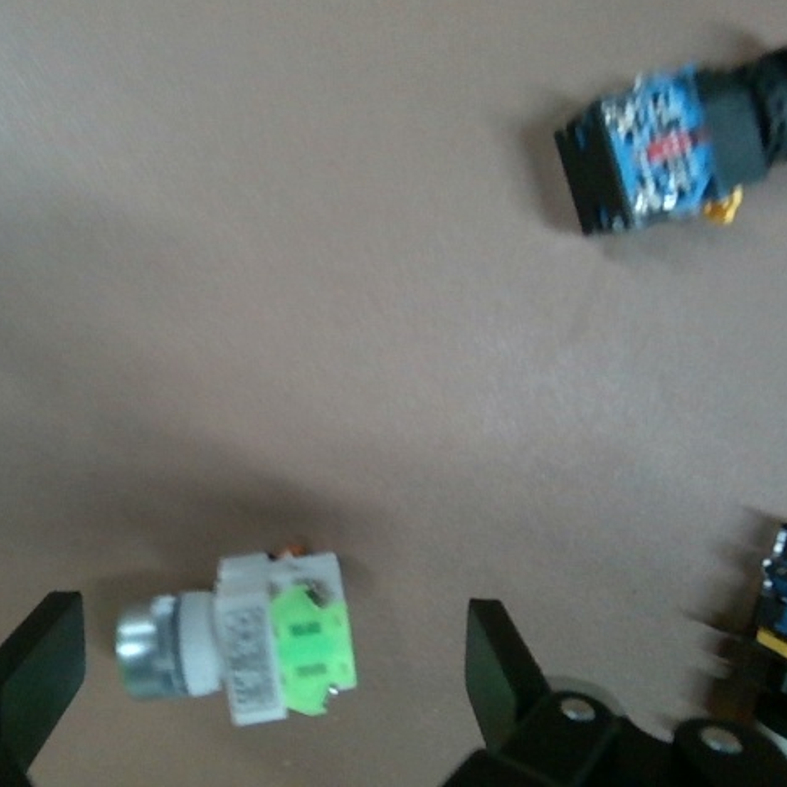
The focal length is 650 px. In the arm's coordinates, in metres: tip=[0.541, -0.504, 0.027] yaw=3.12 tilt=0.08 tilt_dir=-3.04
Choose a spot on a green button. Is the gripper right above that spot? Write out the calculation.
Green button: at (261, 653)
Spot straight below the gripper: (277, 636)
Error right in the image: about -0.004 m
Error up in the image: about -0.005 m
Image right, in the arm's axes = (cos(yaw), sin(yaw)) = (cos(3.12), sin(3.12)) = (-1.000, 0.022)
Image up, in the arm's axes = (-sin(yaw), cos(yaw)) = (-0.022, -1.000)
Move = error right * image right + error up * image up = -0.004 * (-1.000, 0.022) + (-0.005) * (-0.022, -1.000) = (0.004, 0.005) m
Goal = tip + move = (0.541, -0.504) + (0.004, 0.005) = (0.545, -0.499) m
Distance to move = sqrt(0.004^2 + 0.005^2) = 0.006 m
Lined up (within 0.02 m)? 0.006 < 0.02, so yes
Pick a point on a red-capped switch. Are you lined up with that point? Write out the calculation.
Red-capped switch: at (690, 123)
Spot straight below the gripper: (277, 636)
Error right in the image: about 0.102 m
Error up in the image: about 0.125 m
Image right, in the arm's axes = (cos(yaw), sin(yaw)) = (cos(3.12), sin(3.12)) = (-1.000, 0.022)
Image up, in the arm's axes = (-sin(yaw), cos(yaw)) = (-0.022, -1.000)
Move = error right * image right + error up * image up = 0.102 * (-1.000, 0.022) + 0.125 * (-0.022, -1.000) = (-0.105, -0.123) m
Goal = tip + move = (0.541, -0.504) + (-0.105, -0.123) = (0.436, -0.627) m
Distance to move = sqrt((-0.105)^2 + (-0.123)^2) = 0.162 m
Lined up (within 0.02 m)? 0.162 >= 0.02, so no
